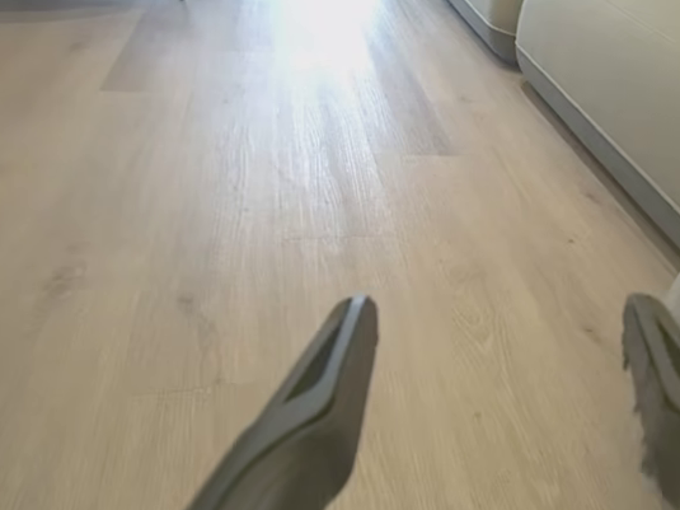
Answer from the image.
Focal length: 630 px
- How far off is the spot at (261, 31) from whoever took this picture in m? Digits only.
= 1.98
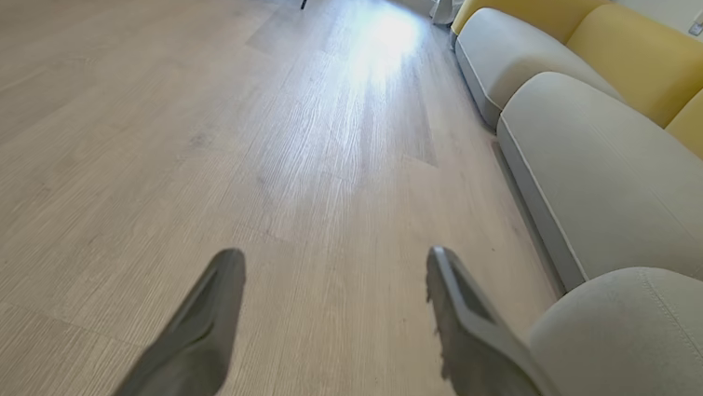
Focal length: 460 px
- How far off is the spot at (293, 171) from whoever took this picture in m? Digits only.
= 1.09
